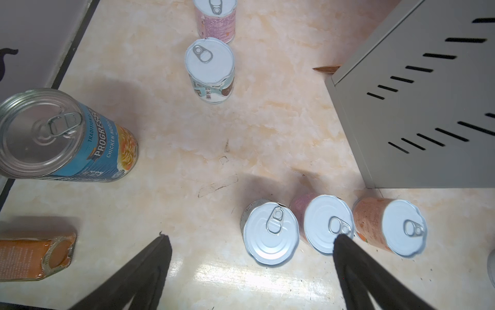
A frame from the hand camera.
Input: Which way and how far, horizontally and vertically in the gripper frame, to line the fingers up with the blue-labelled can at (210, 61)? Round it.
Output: Left by 2 inches and up by 3 inches.
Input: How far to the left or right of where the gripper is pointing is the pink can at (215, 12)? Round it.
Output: Left by 2 inches.
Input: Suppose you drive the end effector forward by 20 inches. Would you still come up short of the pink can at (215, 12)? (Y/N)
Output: N.
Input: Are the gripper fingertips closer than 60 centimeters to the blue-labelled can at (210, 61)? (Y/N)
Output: Y.
